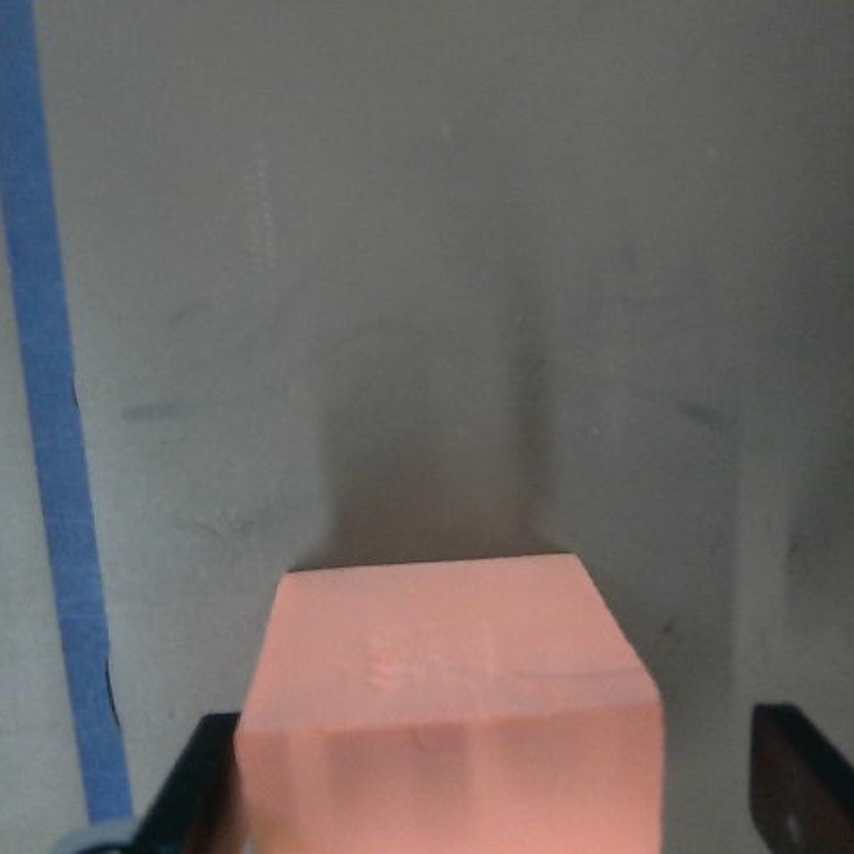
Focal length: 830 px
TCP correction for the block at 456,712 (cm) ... 1 to the left; 2 up
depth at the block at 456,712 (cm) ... 12
